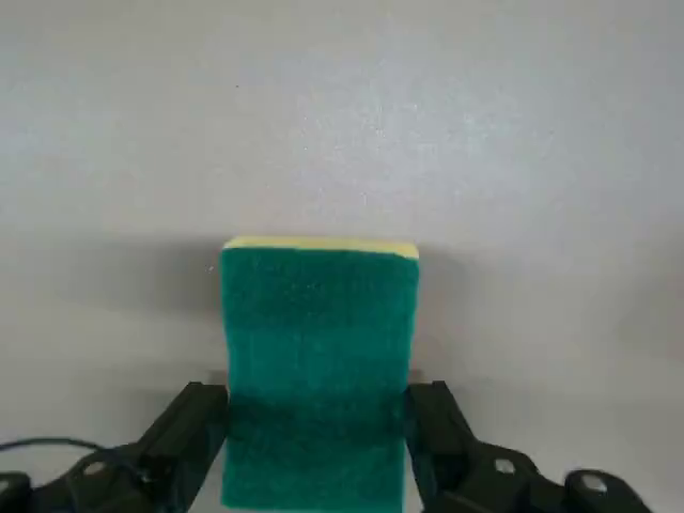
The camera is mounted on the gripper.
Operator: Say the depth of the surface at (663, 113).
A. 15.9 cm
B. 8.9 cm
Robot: A
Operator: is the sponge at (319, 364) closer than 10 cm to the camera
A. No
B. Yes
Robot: A
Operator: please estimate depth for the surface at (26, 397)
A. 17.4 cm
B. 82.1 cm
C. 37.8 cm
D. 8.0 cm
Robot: A
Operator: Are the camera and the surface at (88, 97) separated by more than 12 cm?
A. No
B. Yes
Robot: B
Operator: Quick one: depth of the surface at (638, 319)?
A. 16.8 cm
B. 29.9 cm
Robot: A
